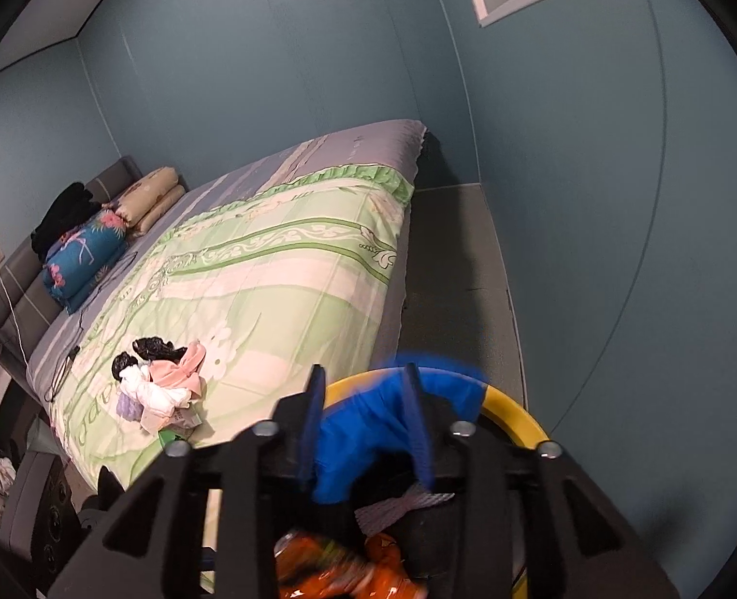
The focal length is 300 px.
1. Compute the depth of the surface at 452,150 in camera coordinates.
Approx. 4.9 ft.
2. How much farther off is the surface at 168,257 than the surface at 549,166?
Approx. 1.4 ft.
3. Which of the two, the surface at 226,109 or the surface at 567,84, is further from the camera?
The surface at 226,109.
